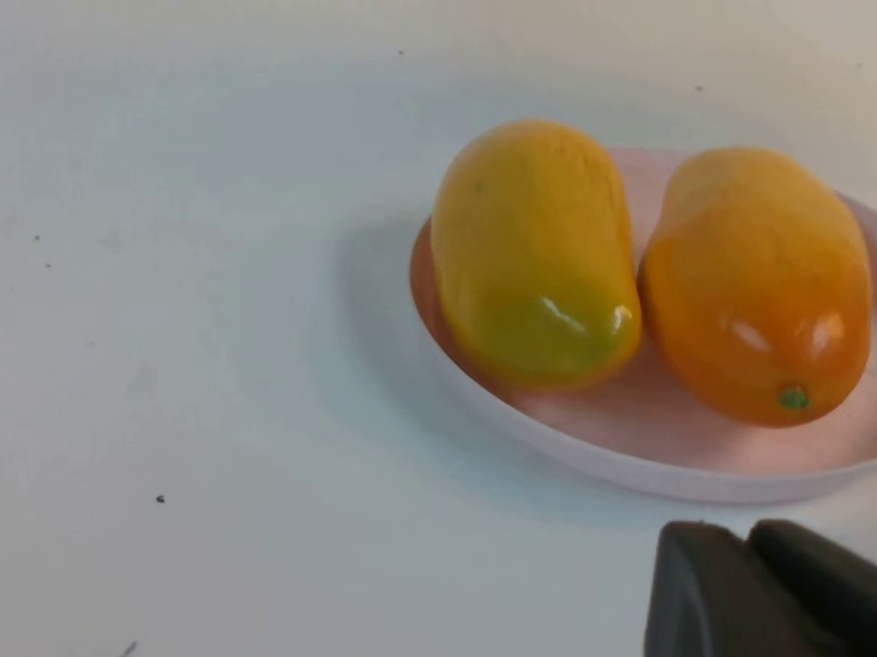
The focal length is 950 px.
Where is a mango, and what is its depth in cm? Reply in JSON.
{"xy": [531, 221], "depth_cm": 28.6}
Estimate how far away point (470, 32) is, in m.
0.531
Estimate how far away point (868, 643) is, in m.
0.082
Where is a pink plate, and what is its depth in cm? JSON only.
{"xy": [636, 433], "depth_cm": 29.4}
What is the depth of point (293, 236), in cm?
38.7
